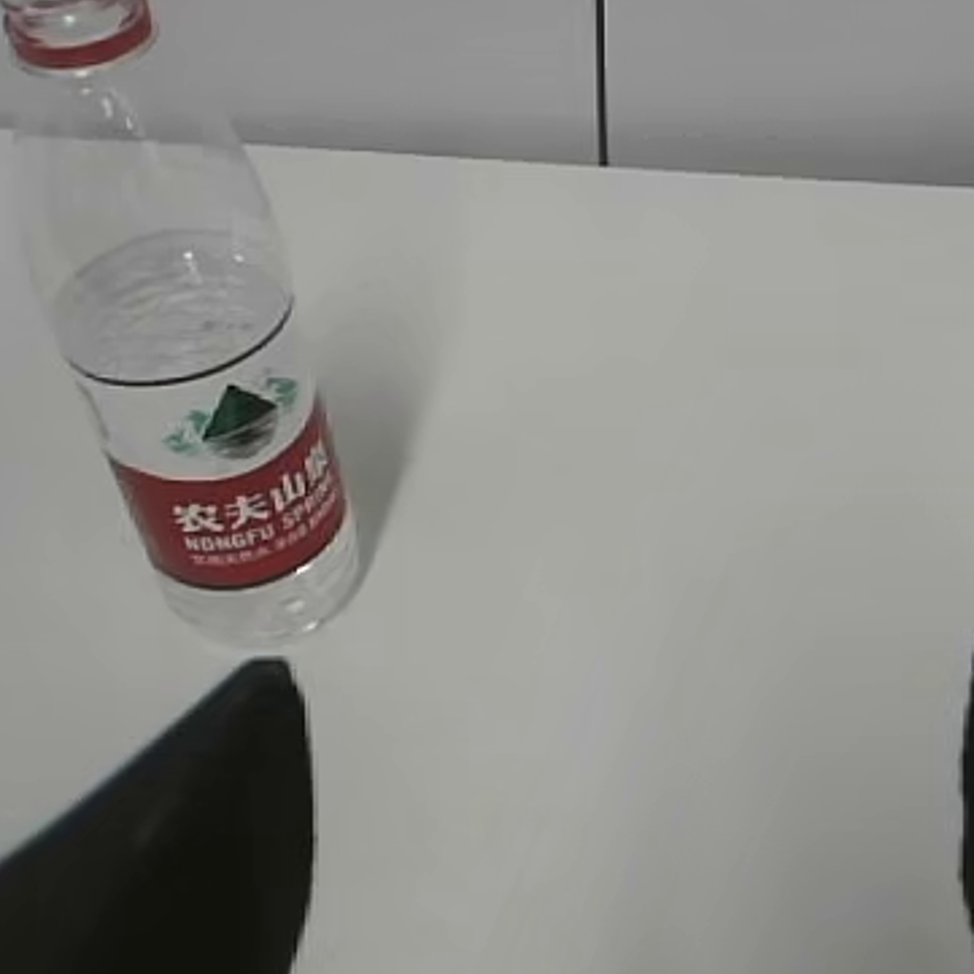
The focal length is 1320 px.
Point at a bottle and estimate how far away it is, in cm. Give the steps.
Position in the image: (187, 338)
Opposite edges: (55, 335), (285, 258)
Size in the image = √((285 - 55)² + (335 - 258)²) = 243 px
Real size ≈ 6.2 cm
Depth = focal length × real size / size in the image = 1320 × 6.2 / 243 = 33.7 cm
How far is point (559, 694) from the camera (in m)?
0.433
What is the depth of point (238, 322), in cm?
35.6
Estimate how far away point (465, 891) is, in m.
0.386
